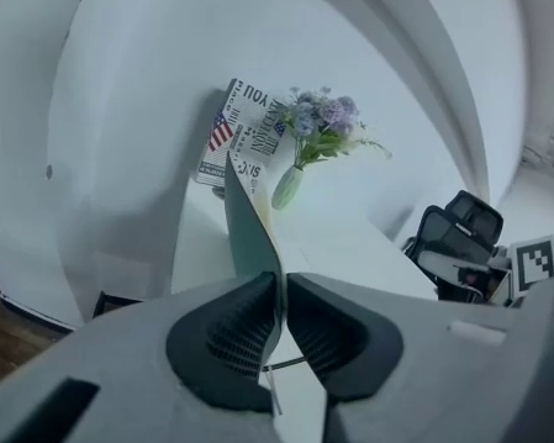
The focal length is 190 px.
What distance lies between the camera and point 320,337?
87 mm

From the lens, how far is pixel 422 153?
0.745 metres

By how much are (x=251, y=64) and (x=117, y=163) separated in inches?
16.71

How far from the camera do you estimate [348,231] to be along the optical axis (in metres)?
0.624

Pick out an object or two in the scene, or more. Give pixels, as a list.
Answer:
- thin cover (252, 230)

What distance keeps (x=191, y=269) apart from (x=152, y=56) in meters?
0.448

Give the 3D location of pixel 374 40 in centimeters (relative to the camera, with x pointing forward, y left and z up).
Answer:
(36.0, -30.6, 53.8)

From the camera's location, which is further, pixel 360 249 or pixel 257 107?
pixel 360 249

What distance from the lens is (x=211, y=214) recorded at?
358 mm

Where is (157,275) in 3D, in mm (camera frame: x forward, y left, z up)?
(648, 450, -221)

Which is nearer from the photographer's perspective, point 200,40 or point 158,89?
point 200,40

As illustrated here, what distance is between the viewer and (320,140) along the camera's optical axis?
14.41 inches

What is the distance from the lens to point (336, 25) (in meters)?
0.315

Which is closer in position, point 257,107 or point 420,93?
point 257,107

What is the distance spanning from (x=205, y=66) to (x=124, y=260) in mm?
674

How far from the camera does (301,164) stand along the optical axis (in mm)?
450

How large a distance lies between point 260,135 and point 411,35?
0.663 meters

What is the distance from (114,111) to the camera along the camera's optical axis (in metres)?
0.304
